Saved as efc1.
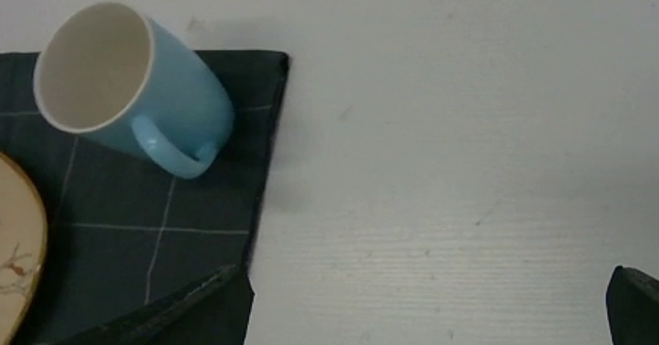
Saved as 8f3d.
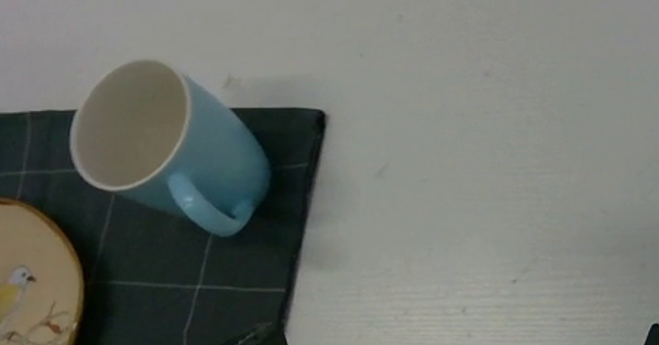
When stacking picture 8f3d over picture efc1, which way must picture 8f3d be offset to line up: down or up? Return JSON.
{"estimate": "up"}

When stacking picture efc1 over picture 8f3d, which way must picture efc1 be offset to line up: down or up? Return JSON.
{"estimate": "down"}

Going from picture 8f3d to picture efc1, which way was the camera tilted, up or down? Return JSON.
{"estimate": "down"}

